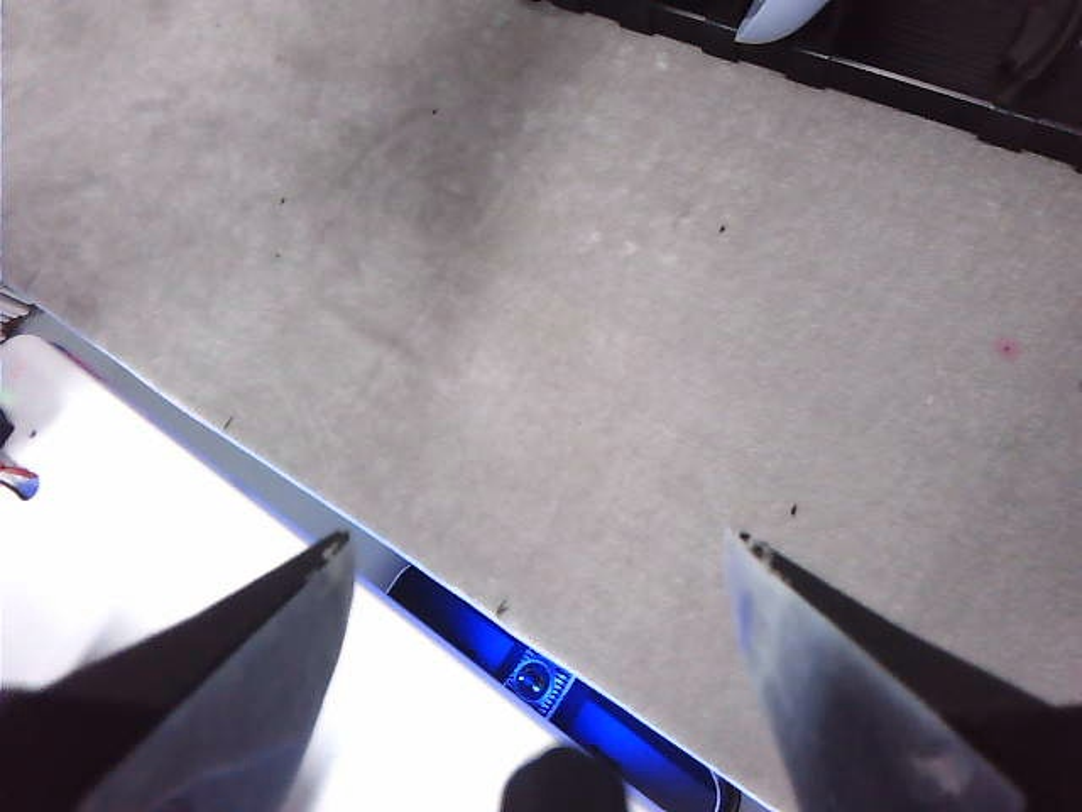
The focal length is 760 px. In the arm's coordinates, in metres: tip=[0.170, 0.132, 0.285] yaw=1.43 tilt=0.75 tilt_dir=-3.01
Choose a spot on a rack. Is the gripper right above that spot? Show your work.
Rack: at (879, 76)
Spot straight below the gripper: (679, 634)
Gap right in the image ≈ 0.126 m
Gap up in the image ≈ 0.294 m
Image right, in the arm's axes = (cos(yaw), sin(yaw)) = (cos(1.43), sin(1.43)) = (0.140, 0.990)
Image up, in the arm's axes = (-sin(yaw), cos(yaw)) = (-0.990, 0.140)
Move = gap right × image right + gap up × image up = 0.126 × (0.140, 0.990) + 0.294 × (-0.990, 0.140) = (-0.273, 0.166) m
Goal = tip + move = (0.170, 0.132) + (-0.273, 0.166) = (-0.103, 0.298) m
Distance to move = √((-0.273)² + 0.166²) = 0.320 m
Lined up (within 0.02 m)? 0.320 ≥ 0.02, so no
